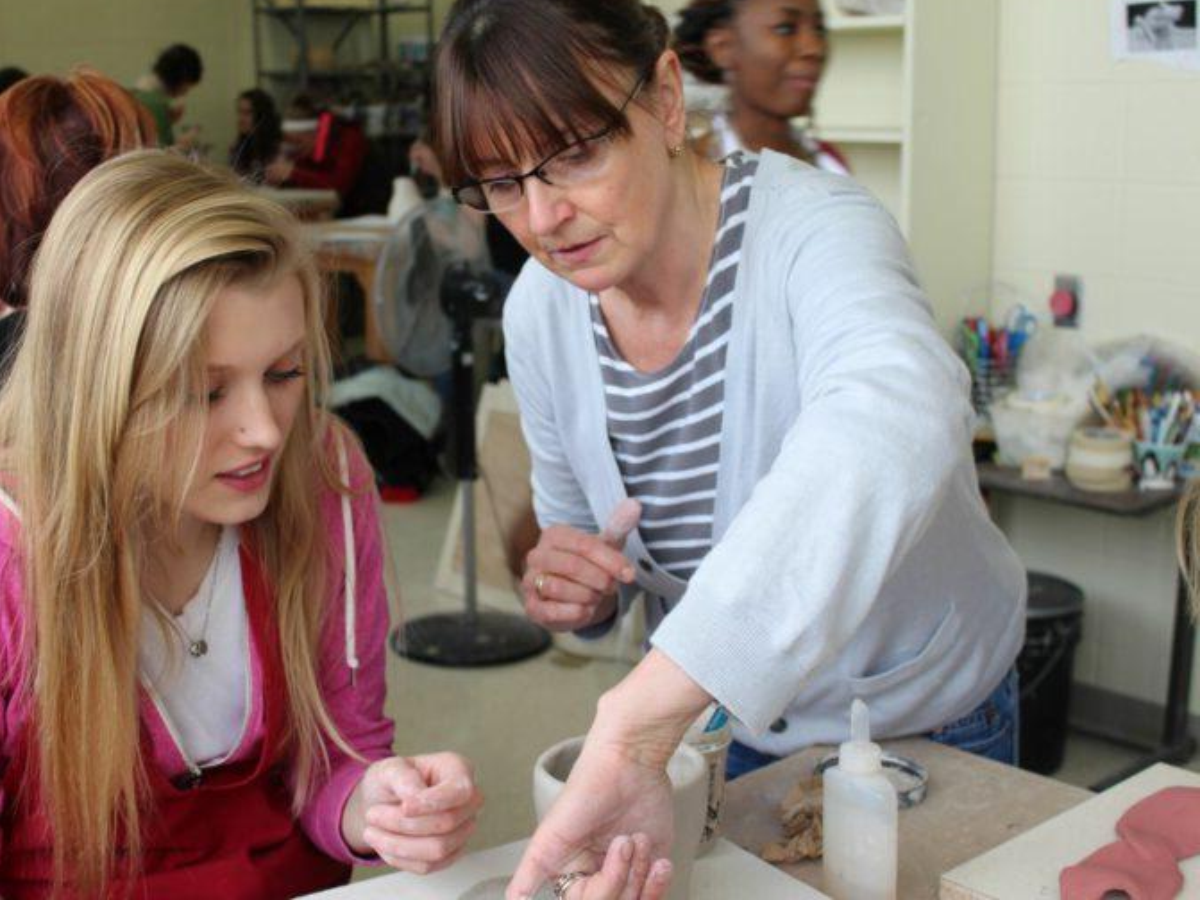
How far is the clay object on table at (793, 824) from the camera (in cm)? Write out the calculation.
Opposite edges: (810, 773), (810, 861)
Actual span ≈ 7.5 cm
Span in the image = 861 - 773 = 88 px
Focal length ≈ 1520 px
Distance from the camera = focal length * actual span / span in the image = 1520 * 7.5 / 88 = 129.5 cm
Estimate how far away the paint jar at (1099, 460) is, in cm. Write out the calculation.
Opposite edges: (1065, 460), (1133, 460)
Actual span ≈ 14.3 cm
Span in the image = 1133 - 1065 = 68 px
Distance from the camera = focal length * actual span / span in the image = 1520 * 14.3 / 68 = 319.6 cm
